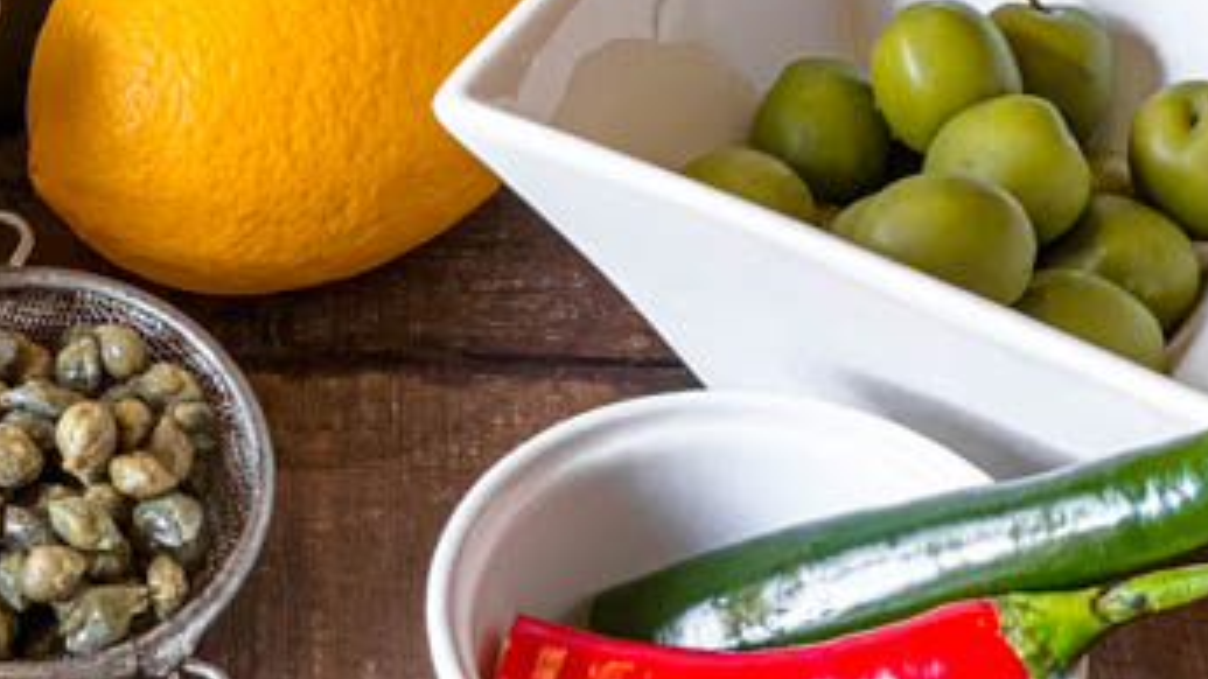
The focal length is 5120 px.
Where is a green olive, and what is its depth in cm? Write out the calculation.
Position in the image: (950, 232)
Opposite edges: (849, 208), (1031, 257)
Size in pixels = √((1031 − 849)² + (257 − 208)²) = 188 px
Real size ≈ 3.0 cm
Depth = focal length × real size ÷ size in pixels = 5120 × 3.0 ÷ 188 = 81.7 cm
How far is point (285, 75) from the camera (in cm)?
85.3
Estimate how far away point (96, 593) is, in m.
0.796
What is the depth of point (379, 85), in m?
0.858
